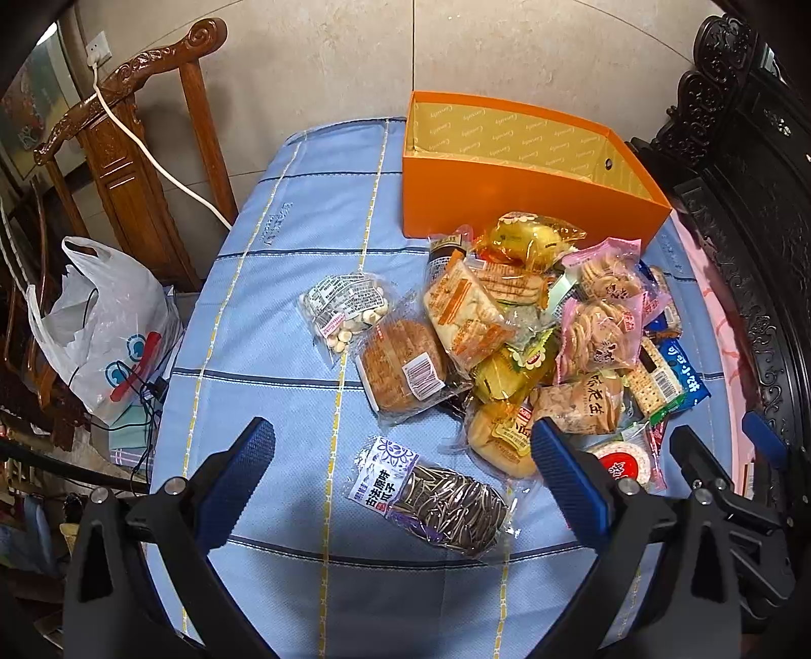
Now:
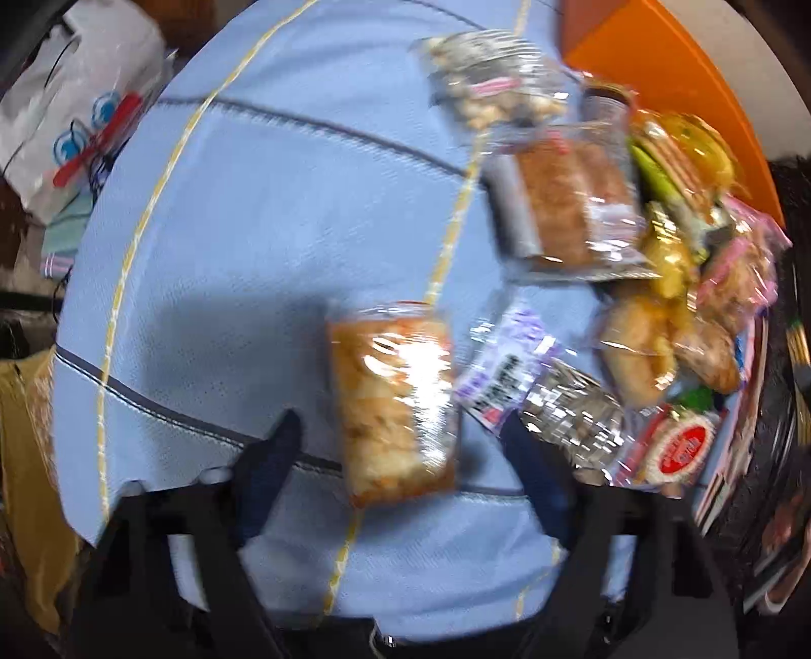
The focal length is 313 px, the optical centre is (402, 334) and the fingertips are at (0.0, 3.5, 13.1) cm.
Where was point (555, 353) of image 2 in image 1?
[415, 462]
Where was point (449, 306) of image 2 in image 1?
[341, 458]
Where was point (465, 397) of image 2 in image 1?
[359, 499]
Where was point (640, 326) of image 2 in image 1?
[481, 424]
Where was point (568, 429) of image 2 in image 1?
[435, 505]
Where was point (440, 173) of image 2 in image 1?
[325, 387]
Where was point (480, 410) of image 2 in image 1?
[372, 505]
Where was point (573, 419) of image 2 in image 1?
[437, 499]
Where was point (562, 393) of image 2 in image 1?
[425, 485]
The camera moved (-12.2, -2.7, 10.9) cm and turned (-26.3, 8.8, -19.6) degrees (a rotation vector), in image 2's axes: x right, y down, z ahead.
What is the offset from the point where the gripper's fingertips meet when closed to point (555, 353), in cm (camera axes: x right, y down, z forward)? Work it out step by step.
In image 1: (415, 462)
Lens distortion: too large to triangulate
Depth by eye ≈ 14.3 cm
Right of the camera ≈ 7.6 cm
Down from the camera ≈ 1.0 cm
Offset = (right, down, depth) - fingertips = (7.6, 1.0, 14.3) - (0.0, 3.5, 13.1) = (7.6, -2.5, 1.2) cm
Between the fingers? no
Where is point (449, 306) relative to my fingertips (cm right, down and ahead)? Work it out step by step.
In image 1: (341, 458)
Lens distortion: small
Without the rotation = (341, 458) rotated by (26.3, -8.8, 19.6) degrees = (280, 278)
Disparity in x = 280 - 449 = -169 px
Pixels from centre = 280 - 402 = -122 px
Depth = (focal length × move right - pixels from centre × move ahead) / disparity = (313 × (-12.2) - (-122) × 10.9) / (-169) = (-3818.6 - (-1329.8)) / (-169) = -2488.8 / (-169) = 14.7 cm
Right of the camera = (x - centre x) × depth / focal length = (449 - 402) × 14.7 / 313 = 2.2 cm
Down from the camera = (y - centre y) × depth / focal length = (306 - 334) × 14.7 / 313 = -1.3 cm
Offset = (right, down, depth) - fingertips = (2.2, -1.3, 14.7) - (0.0, 3.5, 13.1) = (2.2, -4.8, 1.6) cm
Between the fingers? no
